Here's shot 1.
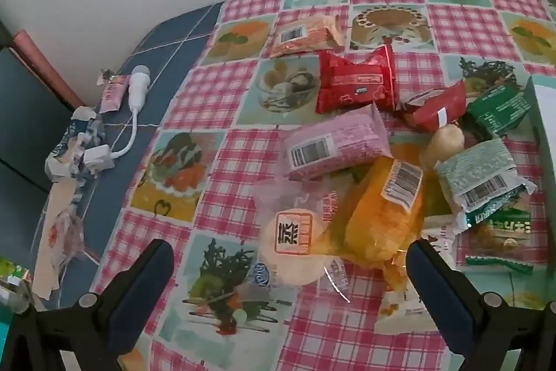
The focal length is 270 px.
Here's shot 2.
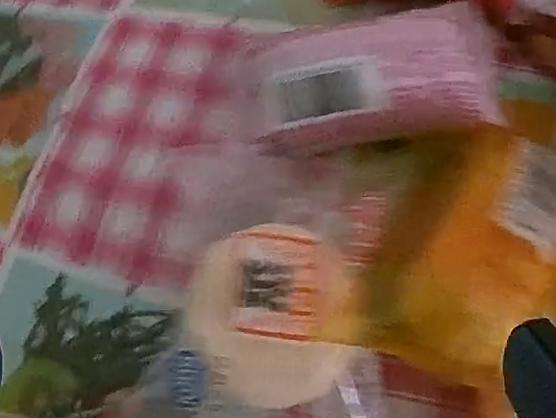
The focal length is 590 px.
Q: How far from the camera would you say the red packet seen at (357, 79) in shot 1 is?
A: 25.1 cm, roughly.
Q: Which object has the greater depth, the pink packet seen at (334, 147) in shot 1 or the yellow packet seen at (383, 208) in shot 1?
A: The pink packet is farther.
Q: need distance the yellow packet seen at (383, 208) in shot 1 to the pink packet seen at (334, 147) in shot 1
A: Straight line: 7.6 cm.
